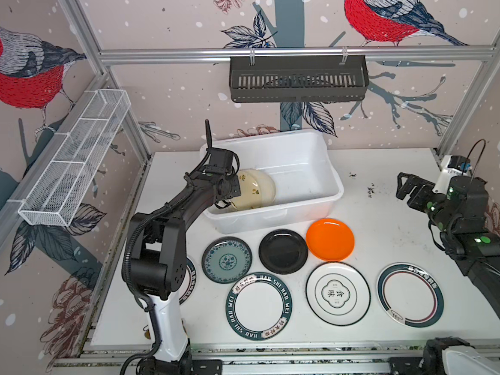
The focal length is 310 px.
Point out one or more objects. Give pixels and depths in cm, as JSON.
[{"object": "orange plate", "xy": [329, 238], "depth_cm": 97.8}, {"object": "green rim lettered plate", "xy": [259, 301], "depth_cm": 86.0}, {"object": "white plate black emblem", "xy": [337, 293], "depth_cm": 87.5}, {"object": "teal patterned small plate", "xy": [235, 267], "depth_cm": 92.8}]
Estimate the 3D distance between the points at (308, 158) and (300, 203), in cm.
29.7
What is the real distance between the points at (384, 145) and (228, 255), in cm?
76.9
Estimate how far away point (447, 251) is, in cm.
58.0
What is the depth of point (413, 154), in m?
1.25
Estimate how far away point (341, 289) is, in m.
0.88
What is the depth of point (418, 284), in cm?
89.3
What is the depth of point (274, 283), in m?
0.89
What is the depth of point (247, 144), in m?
1.09
